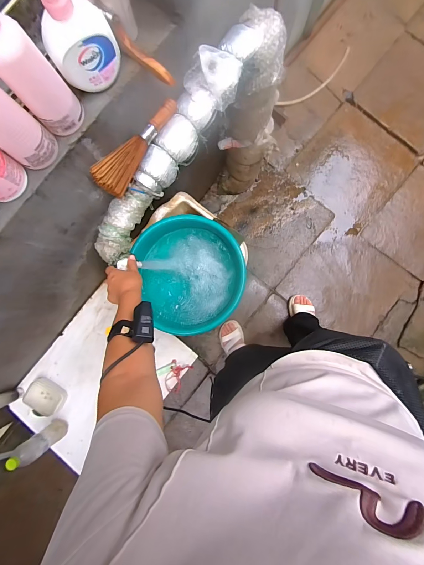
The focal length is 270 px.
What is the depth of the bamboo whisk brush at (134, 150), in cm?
58.2
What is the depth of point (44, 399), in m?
0.96
